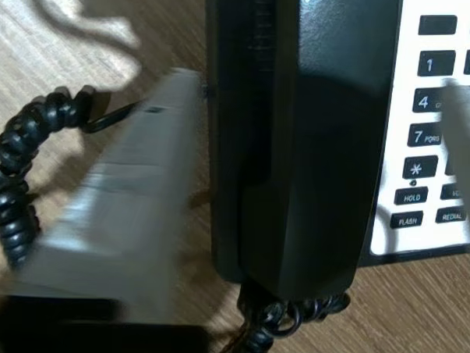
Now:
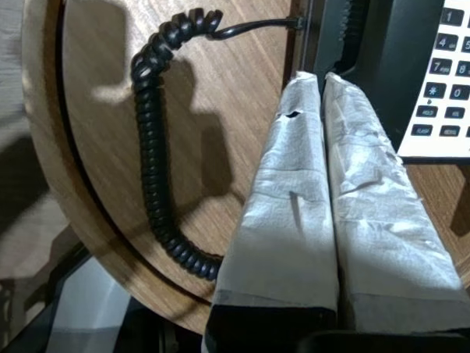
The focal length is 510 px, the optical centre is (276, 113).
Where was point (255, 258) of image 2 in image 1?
on the gripper
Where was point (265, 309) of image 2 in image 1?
on the gripper
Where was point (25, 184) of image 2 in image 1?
hidden
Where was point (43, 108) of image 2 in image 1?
out of view
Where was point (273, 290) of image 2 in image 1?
on the gripper
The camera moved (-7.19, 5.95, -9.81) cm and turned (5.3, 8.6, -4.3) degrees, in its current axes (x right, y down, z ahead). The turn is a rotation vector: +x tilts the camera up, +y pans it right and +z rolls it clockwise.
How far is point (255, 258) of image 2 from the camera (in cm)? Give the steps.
Match in image 1: it moves with the camera, so can't triangulate
Depth: about 8.1 cm
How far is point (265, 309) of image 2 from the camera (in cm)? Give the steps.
Match in image 1: it moves with the camera, so can't triangulate
Depth: about 7.3 cm
